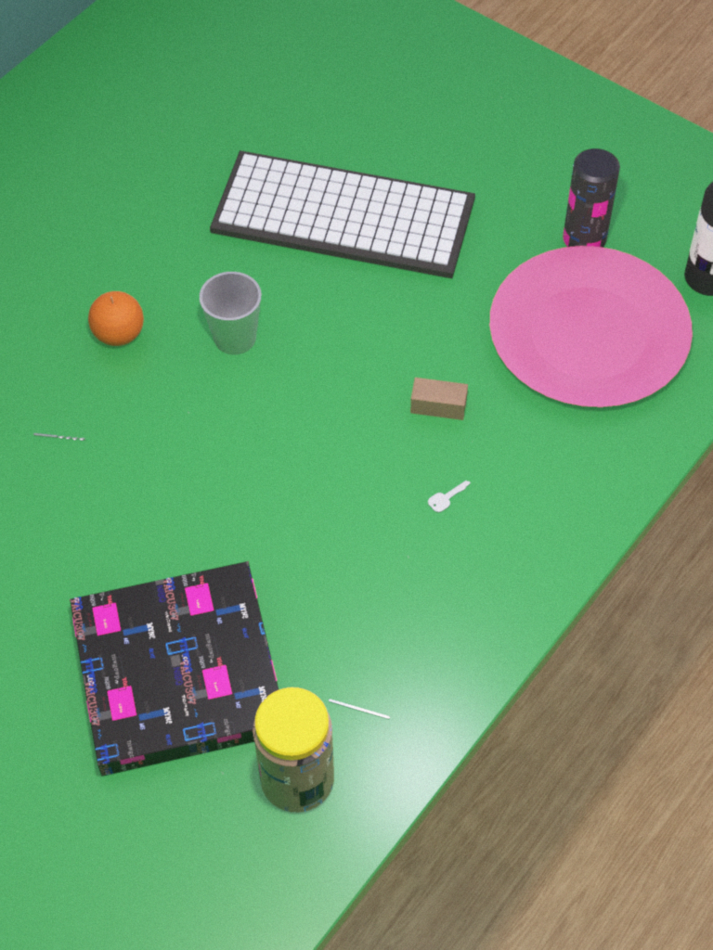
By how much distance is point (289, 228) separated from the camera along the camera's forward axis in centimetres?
200.3

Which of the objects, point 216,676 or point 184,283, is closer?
point 216,676

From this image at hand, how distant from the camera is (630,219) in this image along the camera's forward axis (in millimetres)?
2029

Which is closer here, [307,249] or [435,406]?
[435,406]

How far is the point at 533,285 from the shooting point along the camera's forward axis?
1.96 m

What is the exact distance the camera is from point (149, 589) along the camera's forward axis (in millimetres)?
1725

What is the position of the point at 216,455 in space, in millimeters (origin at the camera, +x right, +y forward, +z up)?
(-155, 1849, 21)

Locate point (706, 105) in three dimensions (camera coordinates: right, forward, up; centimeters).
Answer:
(70.7, 335.7, 74.7)

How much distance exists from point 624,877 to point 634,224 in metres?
1.03

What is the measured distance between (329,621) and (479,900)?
3.005ft

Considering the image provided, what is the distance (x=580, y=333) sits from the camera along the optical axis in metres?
1.93

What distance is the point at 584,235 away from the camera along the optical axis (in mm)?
1966

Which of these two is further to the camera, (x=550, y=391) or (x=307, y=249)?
(x=307, y=249)

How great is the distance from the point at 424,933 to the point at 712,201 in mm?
1194

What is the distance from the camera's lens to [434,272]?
197.7 cm

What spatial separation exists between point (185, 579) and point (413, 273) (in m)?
0.50

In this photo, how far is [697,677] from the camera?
2.68m
